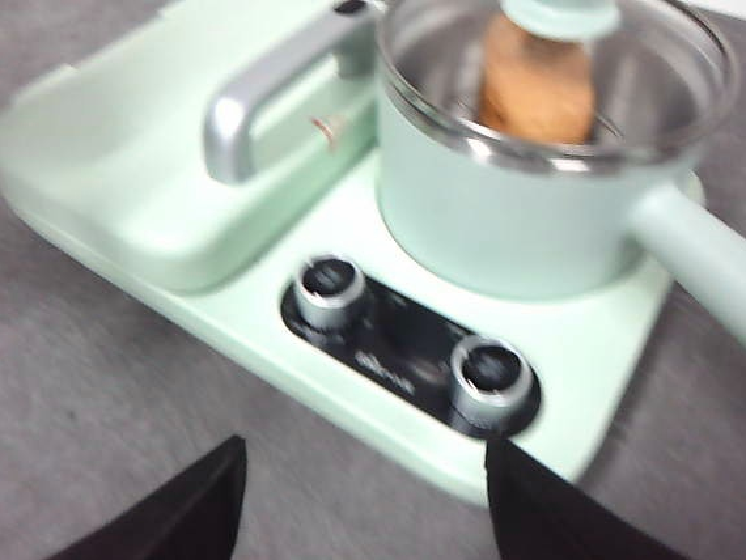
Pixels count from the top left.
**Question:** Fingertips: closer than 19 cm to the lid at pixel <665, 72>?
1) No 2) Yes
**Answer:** 1

